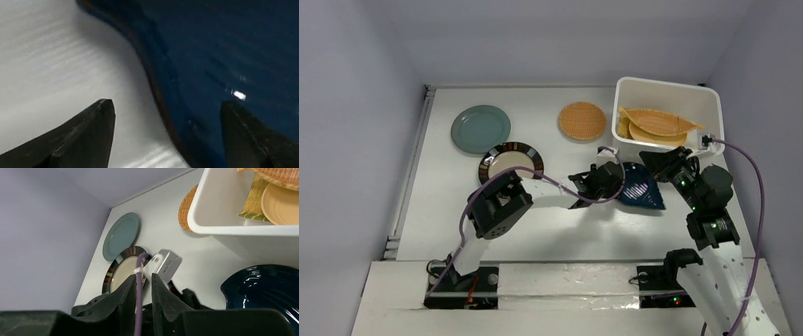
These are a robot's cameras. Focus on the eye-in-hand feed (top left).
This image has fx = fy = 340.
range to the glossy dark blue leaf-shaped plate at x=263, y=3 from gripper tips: 81 millimetres
